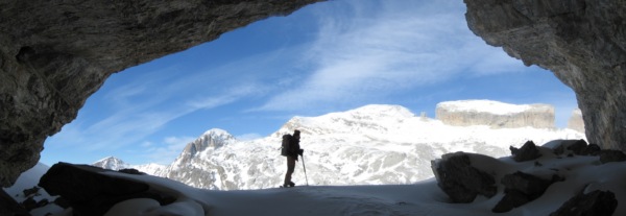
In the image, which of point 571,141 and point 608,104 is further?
point 608,104

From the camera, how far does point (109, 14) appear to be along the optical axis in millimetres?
14484

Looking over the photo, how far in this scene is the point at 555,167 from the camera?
12.3 metres

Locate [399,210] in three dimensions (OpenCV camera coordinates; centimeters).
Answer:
(234, 278, 1200)

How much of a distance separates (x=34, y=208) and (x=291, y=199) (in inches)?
334

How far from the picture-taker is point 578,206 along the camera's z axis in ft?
29.8

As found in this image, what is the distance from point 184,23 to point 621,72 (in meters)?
15.6

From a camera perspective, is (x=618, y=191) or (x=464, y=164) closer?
(x=618, y=191)

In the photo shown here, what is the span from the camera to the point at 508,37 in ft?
65.6

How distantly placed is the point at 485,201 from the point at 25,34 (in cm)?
1552

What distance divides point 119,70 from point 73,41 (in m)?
4.67

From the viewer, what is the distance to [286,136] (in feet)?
56.9

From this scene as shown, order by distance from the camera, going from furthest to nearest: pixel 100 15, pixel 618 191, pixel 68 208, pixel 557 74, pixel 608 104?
pixel 557 74 > pixel 608 104 > pixel 100 15 > pixel 68 208 > pixel 618 191

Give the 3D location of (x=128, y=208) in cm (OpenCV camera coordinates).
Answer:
(-427, 232, 1023)

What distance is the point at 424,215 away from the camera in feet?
37.6

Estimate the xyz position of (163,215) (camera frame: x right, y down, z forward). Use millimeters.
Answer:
(-3212, 2306, 9469)

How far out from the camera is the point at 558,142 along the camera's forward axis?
1552 cm

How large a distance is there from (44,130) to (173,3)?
8907 mm

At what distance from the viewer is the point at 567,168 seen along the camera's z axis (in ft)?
40.7

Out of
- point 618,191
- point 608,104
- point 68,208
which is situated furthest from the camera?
point 608,104

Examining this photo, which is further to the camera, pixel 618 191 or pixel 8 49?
pixel 8 49

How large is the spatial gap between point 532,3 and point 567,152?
544 cm

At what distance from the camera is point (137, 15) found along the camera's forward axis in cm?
1498
